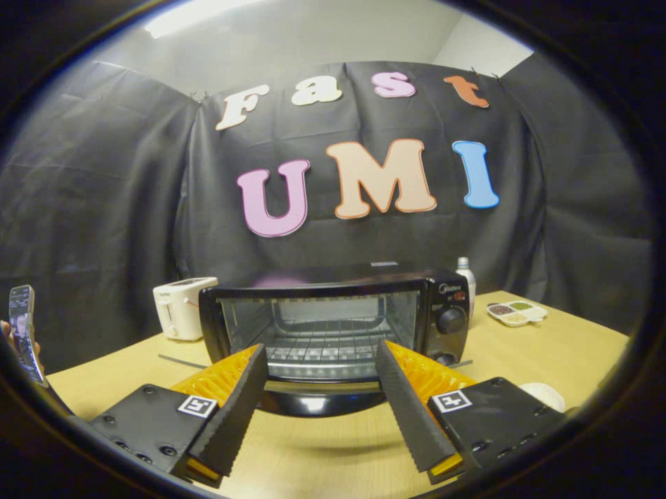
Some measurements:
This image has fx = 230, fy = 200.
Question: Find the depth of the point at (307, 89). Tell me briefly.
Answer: Close to 0.802 m.

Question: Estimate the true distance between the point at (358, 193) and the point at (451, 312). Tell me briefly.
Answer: That's roughly 0.606 m.

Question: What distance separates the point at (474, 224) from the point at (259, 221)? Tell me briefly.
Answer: 0.803 m

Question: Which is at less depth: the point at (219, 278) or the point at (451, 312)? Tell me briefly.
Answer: It looks like the point at (451, 312) is nearer.

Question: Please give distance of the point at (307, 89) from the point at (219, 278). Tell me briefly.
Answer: 1.077 m or so.

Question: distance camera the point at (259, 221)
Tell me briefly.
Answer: Somewhere near 0.837 m.

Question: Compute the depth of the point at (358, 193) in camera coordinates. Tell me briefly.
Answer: 0.757 m.

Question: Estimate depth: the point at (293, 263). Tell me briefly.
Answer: It's about 0.816 m away.

